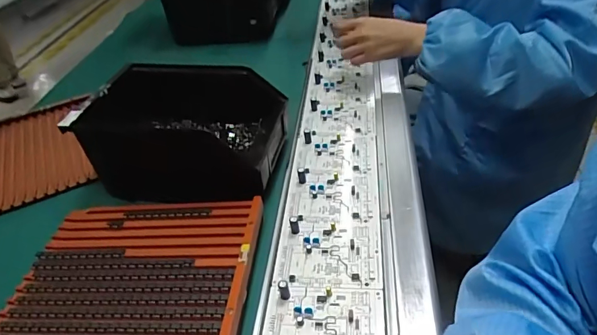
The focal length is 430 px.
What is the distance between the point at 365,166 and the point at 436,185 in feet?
1.38

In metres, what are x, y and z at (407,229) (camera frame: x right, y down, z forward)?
(0.117, 0.067, 0.459)

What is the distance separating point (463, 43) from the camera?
605mm

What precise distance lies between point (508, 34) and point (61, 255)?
652 mm

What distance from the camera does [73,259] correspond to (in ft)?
1.46

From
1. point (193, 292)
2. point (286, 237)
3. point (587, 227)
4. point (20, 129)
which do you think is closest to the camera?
point (587, 227)

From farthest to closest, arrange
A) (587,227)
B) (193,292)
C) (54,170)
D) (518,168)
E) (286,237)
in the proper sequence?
1. (518,168)
2. (54,170)
3. (286,237)
4. (193,292)
5. (587,227)

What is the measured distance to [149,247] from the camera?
444mm

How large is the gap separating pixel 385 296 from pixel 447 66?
372mm

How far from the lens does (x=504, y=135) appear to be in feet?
2.78

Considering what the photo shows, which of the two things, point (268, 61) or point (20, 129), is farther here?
point (268, 61)

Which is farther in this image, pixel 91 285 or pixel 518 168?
pixel 518 168

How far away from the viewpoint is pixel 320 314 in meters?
0.41

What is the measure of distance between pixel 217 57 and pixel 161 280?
608 millimetres

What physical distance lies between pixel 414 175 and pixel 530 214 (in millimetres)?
173

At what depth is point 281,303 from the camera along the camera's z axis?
0.42 meters

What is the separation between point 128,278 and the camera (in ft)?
1.36

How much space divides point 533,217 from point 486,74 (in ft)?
1.17

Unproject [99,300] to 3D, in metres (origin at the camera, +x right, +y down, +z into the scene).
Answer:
(-0.186, 0.125, 0.397)

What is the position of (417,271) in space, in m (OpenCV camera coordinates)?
(0.117, 0.102, 0.419)

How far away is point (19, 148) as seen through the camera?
2.107 ft

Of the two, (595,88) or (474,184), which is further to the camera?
(474,184)

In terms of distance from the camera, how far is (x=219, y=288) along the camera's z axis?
389 millimetres
